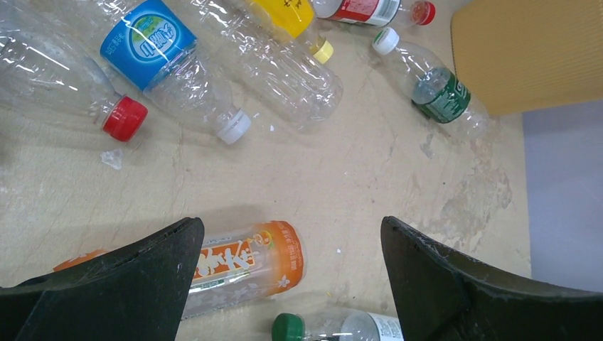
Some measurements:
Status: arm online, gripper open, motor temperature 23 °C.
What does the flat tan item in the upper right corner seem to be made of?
It seems to be made of cardboard.
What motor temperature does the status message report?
The motor temperature is reported as 23 °C.
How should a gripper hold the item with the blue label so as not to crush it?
Grip it gently around the middle, as its thin walls could dent easily.
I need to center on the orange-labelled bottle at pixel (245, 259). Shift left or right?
left
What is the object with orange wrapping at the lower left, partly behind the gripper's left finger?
A plastic drink bottle
